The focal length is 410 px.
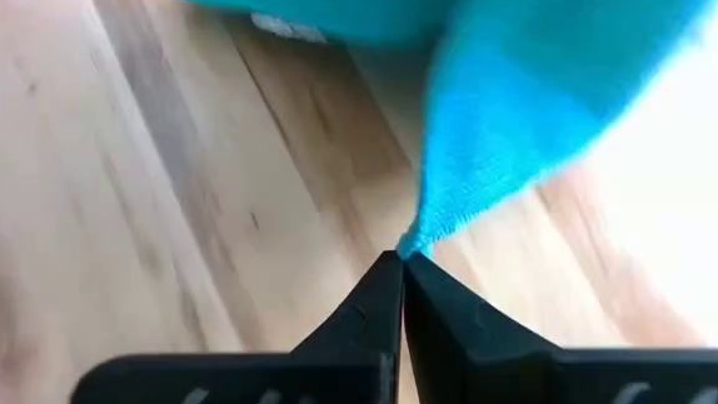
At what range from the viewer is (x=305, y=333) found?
0.467 ft

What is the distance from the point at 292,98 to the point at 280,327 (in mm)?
90

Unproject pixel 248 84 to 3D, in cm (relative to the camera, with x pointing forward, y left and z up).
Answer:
(16.6, 4.5, 4.8)

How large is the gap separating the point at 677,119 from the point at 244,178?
0.213 meters

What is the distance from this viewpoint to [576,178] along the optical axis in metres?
0.180

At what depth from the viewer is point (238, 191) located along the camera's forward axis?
0.500ft

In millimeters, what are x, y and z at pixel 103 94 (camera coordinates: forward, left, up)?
(154, 98, 41)

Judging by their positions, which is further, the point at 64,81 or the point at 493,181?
the point at 64,81

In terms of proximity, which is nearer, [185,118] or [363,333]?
[363,333]

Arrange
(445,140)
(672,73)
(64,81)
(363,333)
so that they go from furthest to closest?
(672,73) > (64,81) > (445,140) > (363,333)

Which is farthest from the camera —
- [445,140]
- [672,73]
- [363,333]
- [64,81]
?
[672,73]

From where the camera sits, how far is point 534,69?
135mm

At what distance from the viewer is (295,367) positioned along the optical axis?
0.113ft

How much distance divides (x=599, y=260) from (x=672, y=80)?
11.4cm

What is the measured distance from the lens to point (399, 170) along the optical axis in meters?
0.166

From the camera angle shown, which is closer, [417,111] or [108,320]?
[108,320]

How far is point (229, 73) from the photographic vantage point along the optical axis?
0.166 m

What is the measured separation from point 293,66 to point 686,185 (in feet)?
0.631

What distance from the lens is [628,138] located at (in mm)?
191

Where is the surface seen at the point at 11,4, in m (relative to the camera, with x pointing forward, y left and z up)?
(0.159, 0.136, 0.077)

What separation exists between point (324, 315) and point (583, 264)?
0.362 ft

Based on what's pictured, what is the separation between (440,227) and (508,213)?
0.061 m

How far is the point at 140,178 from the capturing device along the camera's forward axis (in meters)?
0.148
